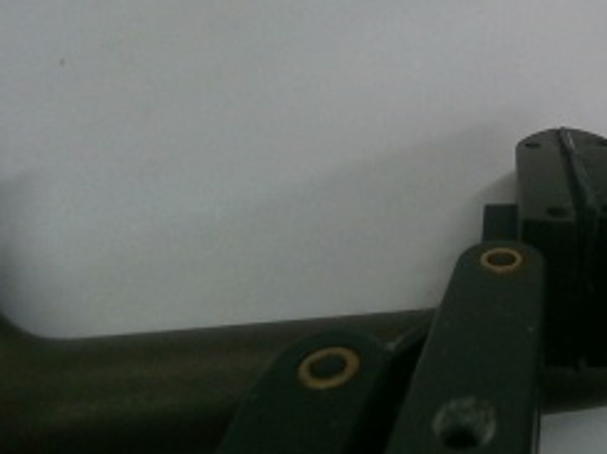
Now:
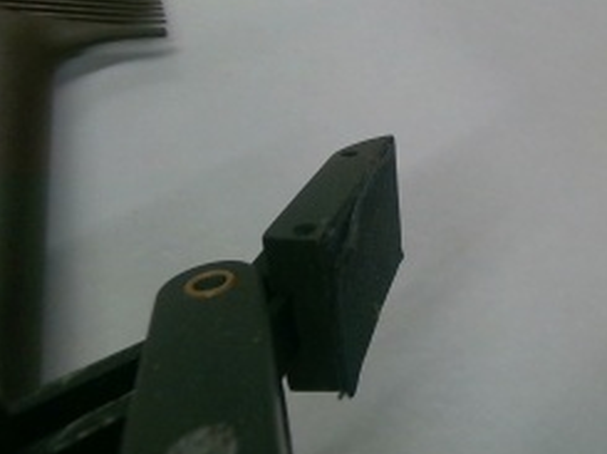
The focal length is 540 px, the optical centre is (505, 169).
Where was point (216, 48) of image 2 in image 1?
[403, 238]
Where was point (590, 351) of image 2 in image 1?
out of view
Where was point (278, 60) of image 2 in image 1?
hidden
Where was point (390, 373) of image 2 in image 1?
out of view
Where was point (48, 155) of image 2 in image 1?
out of view
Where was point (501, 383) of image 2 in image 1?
out of view
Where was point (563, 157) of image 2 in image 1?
out of view
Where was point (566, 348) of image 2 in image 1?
out of view
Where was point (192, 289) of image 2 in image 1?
on the gripper
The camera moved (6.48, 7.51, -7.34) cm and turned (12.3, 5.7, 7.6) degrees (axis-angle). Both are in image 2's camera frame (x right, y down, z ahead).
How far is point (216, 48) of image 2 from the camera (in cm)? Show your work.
Same point in image 1: (403, 238)
Lens distortion: small
Corrected for the turn = (403, 238) rotated by (-12.3, -5.7, -7.6) degrees = (358, 382)
Shift in y = 382 - 48 = 334 px
Pixels from centre = 382 - 169 = 213 px
Depth = (focal length * move down - pixels from centre * move ahead) / shift = (540 * 7.51 - 213 * (-7.34)) / 334 = (4055.4 - (-1563.42)) / 334 = 5618.82 / 334 = 16.8 cm
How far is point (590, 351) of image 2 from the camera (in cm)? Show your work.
Same point in image 1: out of view, so can't triangulate
Depth by eye ~ 16.4 cm
